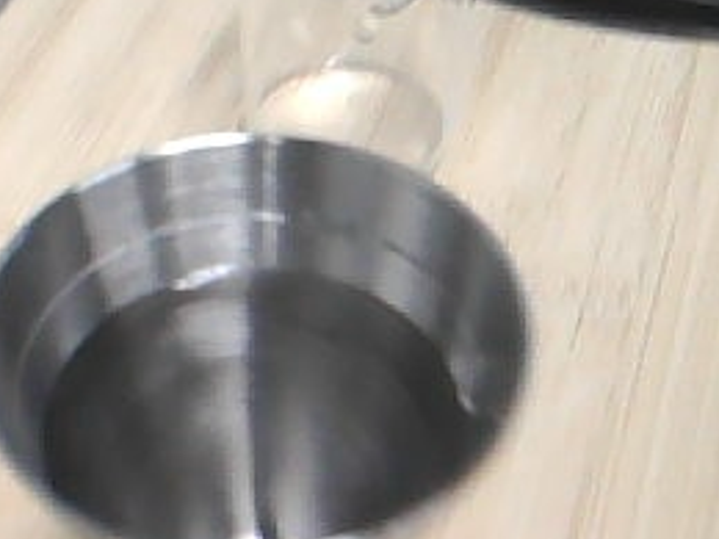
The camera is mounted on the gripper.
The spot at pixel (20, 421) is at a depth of 4.6 in.
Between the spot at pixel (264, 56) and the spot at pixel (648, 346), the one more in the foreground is the spot at pixel (648, 346).
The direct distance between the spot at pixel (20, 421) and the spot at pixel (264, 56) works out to 8.2 in.
